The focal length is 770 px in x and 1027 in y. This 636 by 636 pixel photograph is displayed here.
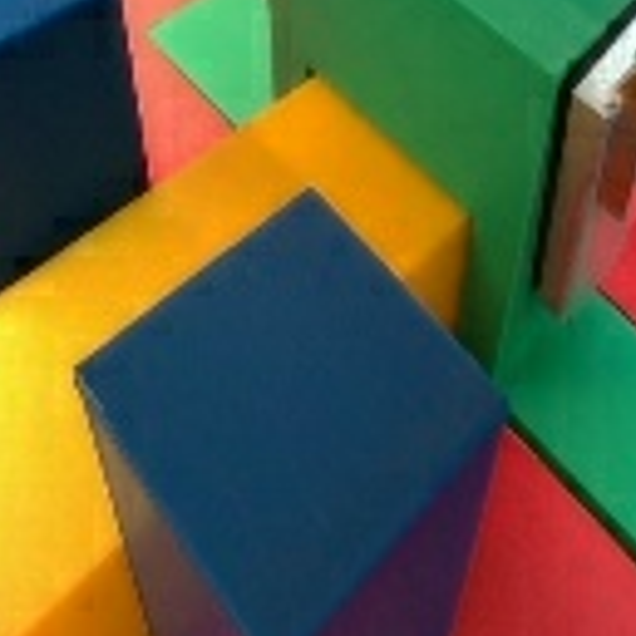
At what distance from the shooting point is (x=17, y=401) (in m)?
0.107

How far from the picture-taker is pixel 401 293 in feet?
0.263

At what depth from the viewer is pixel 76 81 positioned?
0.111 meters

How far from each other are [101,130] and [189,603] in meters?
0.063

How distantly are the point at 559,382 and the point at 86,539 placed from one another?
3.31 inches

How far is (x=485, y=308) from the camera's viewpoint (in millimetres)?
129

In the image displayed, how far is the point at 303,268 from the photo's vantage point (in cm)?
8.2

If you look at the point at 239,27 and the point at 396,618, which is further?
the point at 239,27

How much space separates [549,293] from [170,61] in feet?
0.348

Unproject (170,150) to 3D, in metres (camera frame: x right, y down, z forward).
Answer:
(-0.032, -0.028, 0.172)

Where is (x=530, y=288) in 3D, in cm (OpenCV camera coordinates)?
(3.5, -0.4, 12.5)

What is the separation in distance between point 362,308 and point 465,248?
5.2 centimetres

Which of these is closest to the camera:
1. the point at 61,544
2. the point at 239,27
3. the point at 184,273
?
the point at 61,544

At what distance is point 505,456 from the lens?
0.134m

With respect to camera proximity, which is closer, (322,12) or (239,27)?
(322,12)

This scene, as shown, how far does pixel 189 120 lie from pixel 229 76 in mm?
13

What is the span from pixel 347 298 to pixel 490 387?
0.053 feet

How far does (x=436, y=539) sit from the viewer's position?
0.254ft

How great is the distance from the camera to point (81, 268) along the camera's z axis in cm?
11.8

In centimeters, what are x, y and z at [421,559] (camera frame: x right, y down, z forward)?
(1.0, 1.8, 7.7)

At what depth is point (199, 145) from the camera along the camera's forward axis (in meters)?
0.173

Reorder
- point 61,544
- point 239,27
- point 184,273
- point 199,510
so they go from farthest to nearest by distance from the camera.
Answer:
point 239,27, point 184,273, point 61,544, point 199,510

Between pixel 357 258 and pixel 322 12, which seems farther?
pixel 322 12
